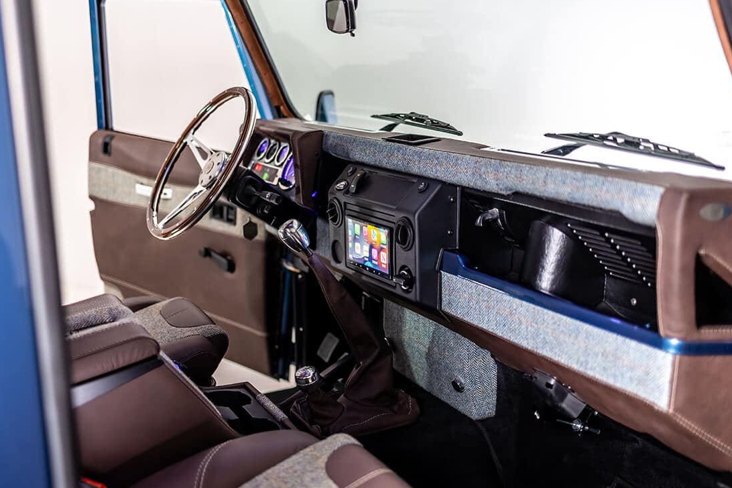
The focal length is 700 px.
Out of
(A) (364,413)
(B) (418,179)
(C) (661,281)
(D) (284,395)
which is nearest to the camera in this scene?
(C) (661,281)

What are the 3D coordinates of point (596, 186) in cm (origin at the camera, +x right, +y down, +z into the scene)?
(44, -11, 133)

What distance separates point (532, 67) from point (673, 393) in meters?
1.08

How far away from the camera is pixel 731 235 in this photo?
1222 mm

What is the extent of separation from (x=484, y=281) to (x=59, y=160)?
2546 millimetres

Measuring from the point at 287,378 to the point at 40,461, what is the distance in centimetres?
200

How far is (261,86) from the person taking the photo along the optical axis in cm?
310

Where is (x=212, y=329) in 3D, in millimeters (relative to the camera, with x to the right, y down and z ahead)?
(-480, 267, 2186)

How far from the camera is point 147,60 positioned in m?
3.46

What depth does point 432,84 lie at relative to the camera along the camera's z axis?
2.43 meters

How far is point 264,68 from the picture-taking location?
3.05m

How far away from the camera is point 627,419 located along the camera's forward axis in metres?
1.49

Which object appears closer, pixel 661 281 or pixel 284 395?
pixel 661 281

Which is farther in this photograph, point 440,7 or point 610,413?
point 440,7

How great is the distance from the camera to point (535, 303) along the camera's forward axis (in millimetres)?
1548

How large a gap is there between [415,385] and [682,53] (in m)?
1.41

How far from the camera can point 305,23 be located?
9.43ft

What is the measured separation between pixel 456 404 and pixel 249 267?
0.99 metres

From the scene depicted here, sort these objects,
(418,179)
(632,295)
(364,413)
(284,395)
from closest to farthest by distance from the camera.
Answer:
(632,295) < (418,179) < (364,413) < (284,395)

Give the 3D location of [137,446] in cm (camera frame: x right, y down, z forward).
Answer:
(-41, 36, 125)

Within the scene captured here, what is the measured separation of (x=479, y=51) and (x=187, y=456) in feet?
4.83

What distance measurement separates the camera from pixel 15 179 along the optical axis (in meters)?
0.80

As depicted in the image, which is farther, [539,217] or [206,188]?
[206,188]
